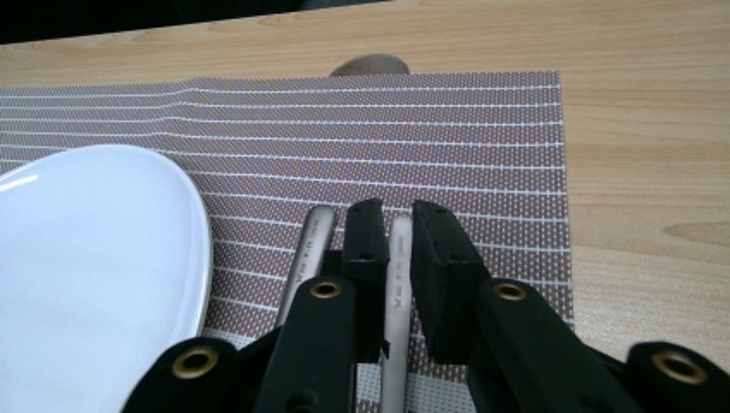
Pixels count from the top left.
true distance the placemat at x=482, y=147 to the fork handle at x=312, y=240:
87 millimetres
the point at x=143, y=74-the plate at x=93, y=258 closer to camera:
the plate at x=93, y=258
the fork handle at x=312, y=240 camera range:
156 millimetres
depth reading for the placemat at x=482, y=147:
169 millimetres
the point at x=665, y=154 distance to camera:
148 millimetres
